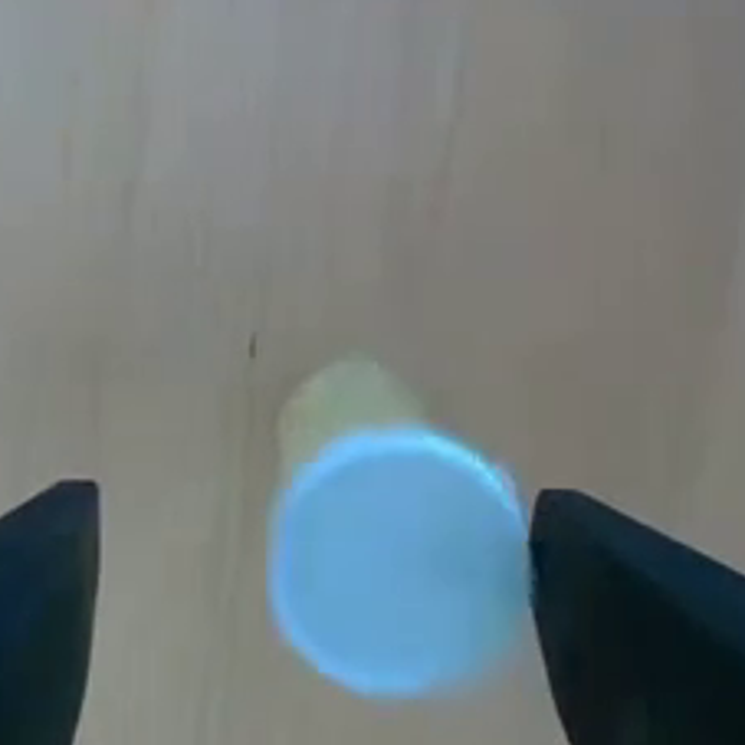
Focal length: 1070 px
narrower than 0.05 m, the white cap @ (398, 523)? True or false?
True.
